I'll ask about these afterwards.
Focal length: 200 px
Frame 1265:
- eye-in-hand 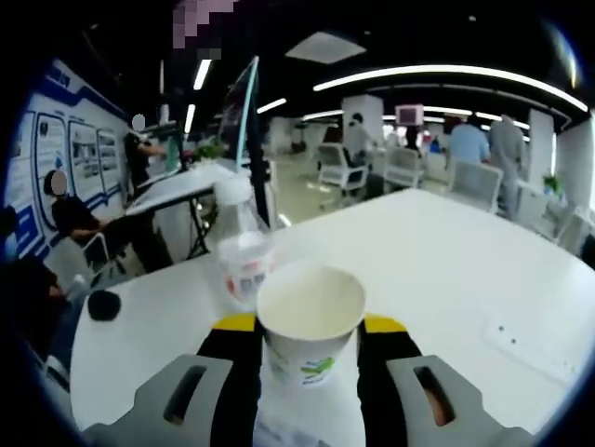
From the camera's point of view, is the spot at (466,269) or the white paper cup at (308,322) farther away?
Given the white paper cup at (308,322) and the spot at (466,269), the farther one from the lens is the spot at (466,269).

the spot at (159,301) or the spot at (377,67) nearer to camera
Out of the spot at (159,301) and the spot at (377,67), closest to the camera is the spot at (159,301).

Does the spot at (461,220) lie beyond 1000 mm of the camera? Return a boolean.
False

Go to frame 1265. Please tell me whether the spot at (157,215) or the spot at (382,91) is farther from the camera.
Seen from the camera, of the spot at (157,215) and the spot at (382,91) the further one is the spot at (382,91).

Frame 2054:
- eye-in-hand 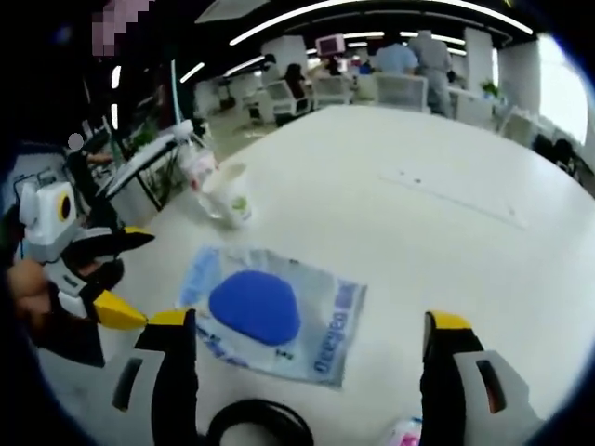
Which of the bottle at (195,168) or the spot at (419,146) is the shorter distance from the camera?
In the comparison between the bottle at (195,168) and the spot at (419,146), the closer to the camera is the bottle at (195,168).

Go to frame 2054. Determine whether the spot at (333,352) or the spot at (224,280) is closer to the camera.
Out of the spot at (333,352) and the spot at (224,280), closest to the camera is the spot at (333,352).

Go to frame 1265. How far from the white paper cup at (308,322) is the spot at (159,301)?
The Euclidean distance from the spot at (159,301) to the white paper cup at (308,322) measures 299 mm.

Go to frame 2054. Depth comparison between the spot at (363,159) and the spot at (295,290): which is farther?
Looking at the spot at (363,159) and the spot at (295,290), the one further back is the spot at (363,159).

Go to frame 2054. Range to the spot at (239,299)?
From the look of it, the spot at (239,299) is 196 mm from the camera.

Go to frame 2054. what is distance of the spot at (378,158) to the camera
The spot at (378,158) lies at roughly 375 mm from the camera.

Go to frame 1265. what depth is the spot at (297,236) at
The estimated depth of the spot at (297,236) from the camera is 433 mm.

